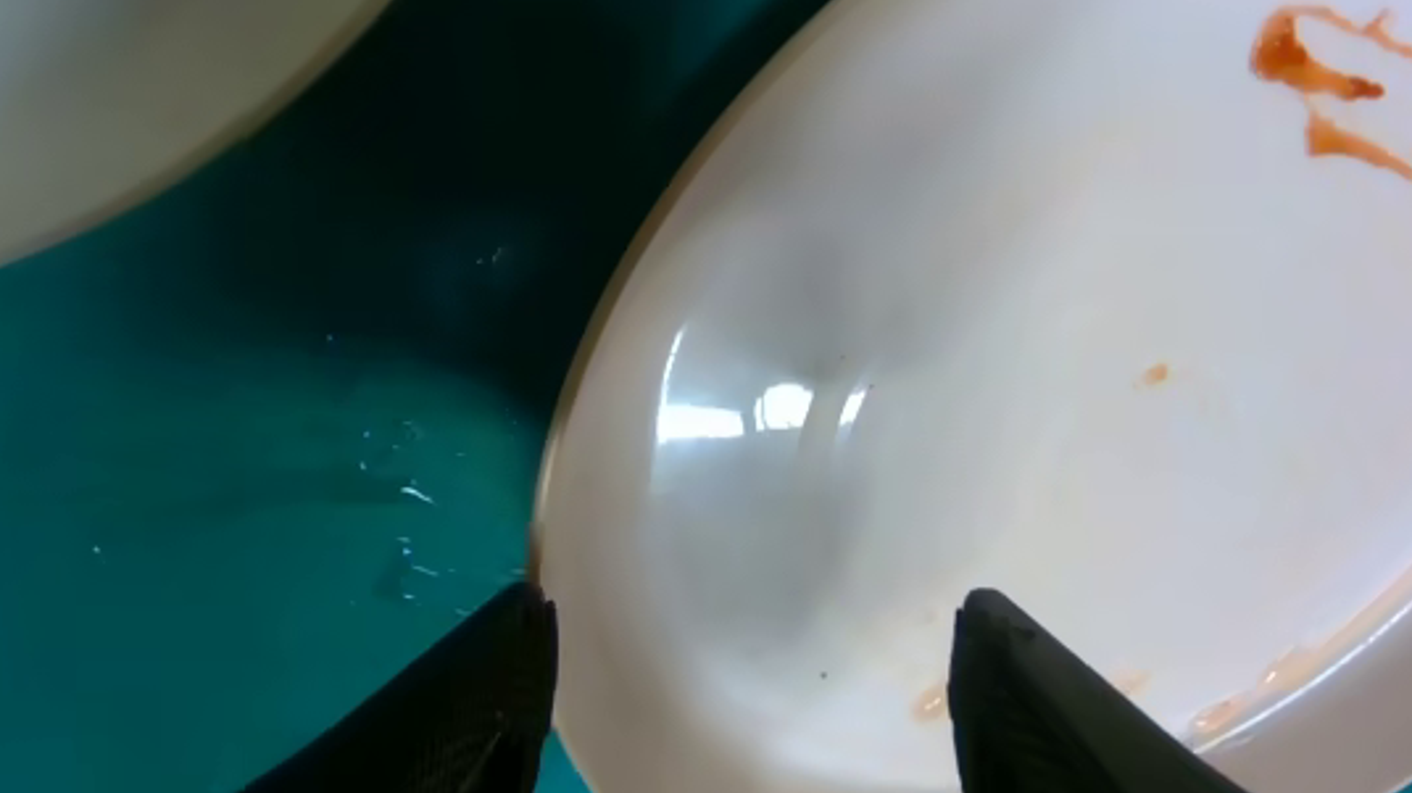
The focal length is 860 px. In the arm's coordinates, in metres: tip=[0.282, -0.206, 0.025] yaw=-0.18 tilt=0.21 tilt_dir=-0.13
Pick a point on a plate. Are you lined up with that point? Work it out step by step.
Plate: pixel (1086, 330)
Spot straight below the gripper: (711, 495)
Error right in the picture ≈ 0.055 m
Error up in the picture ≈ 0.018 m
Picture right, in the arm's axes = (cos(yaw), sin(yaw)) = (cos(-0.18), sin(-0.18)) = (0.984, -0.179)
Picture up, in the arm's axes = (-sin(yaw), cos(yaw)) = (0.179, 0.984)
Move = error right · picture right + error up · picture up = 0.055 · (0.984, -0.179) + 0.018 · (0.179, 0.984) = (0.057, 0.008) m
New position = tip + move = (0.282, -0.206) + (0.057, 0.008) = (0.339, -0.198) m
Length of the move = √(0.057² + 0.008²) = 0.058 m
Lined up (within 0.02 m)? 0.058 ≥ 0.02, so no
